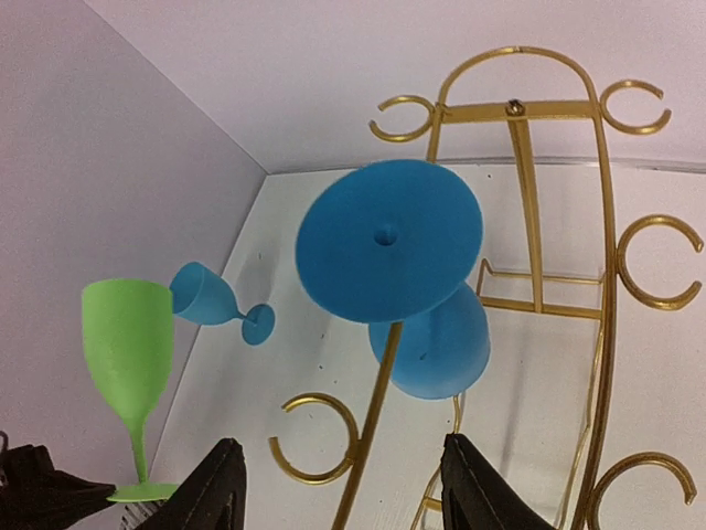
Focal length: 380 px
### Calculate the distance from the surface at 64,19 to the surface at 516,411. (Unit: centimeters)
~86.8cm.

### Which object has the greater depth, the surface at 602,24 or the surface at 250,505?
The surface at 250,505.

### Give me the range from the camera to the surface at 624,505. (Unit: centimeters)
~26.9cm.

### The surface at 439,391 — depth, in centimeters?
~23.6cm.

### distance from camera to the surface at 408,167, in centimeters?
~15.6cm.

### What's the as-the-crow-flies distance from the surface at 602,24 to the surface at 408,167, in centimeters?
~36.1cm.

